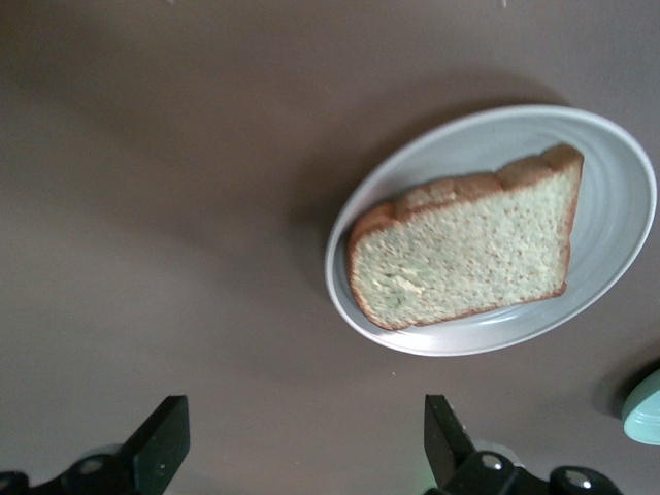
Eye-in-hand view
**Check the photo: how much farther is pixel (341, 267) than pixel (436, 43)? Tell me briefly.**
Roughly 6.9 cm farther from the camera.

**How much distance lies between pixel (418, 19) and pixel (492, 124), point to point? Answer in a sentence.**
That's roughly 6.1 cm.

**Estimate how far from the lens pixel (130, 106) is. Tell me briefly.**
19.7 cm from the camera.

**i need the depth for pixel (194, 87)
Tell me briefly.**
19.3 cm.

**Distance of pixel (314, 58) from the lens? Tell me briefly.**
Depth: 18.8 cm.

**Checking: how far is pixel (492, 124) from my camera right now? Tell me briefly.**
Roughly 19.7 cm.

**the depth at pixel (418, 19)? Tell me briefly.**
18.0 cm, roughly.

